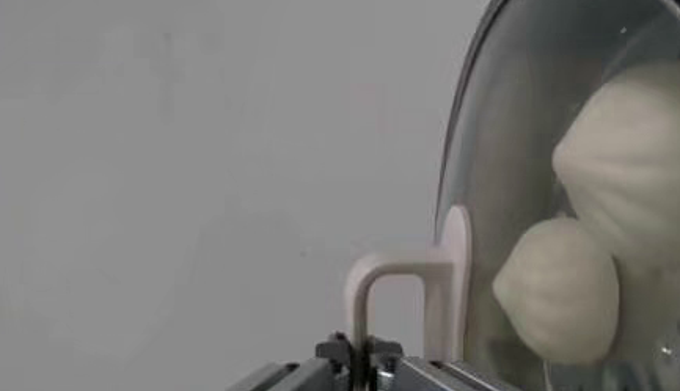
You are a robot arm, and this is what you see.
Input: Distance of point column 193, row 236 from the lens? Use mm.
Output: 550 mm
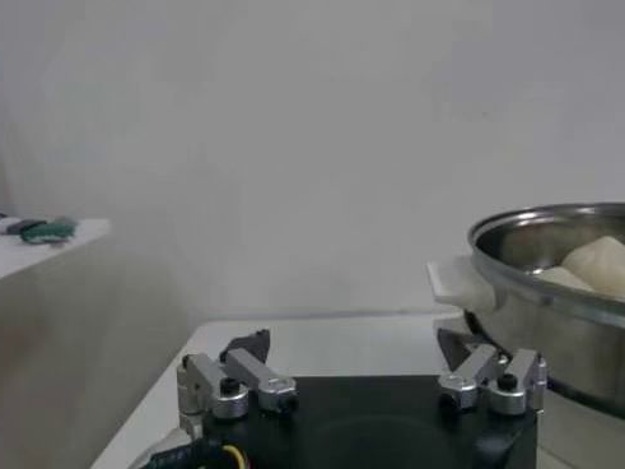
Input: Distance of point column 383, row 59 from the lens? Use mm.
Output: 624 mm
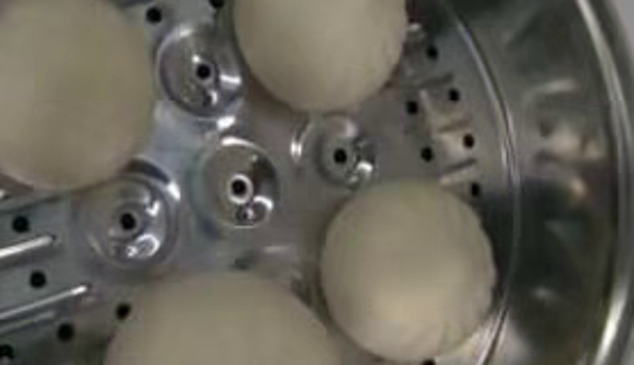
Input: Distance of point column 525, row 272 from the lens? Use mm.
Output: 333 mm
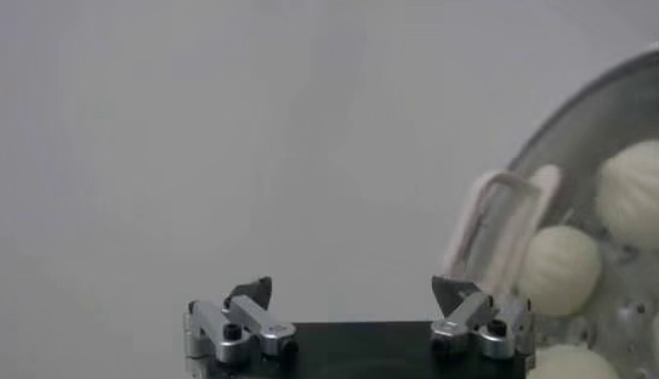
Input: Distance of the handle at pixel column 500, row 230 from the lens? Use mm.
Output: 377 mm
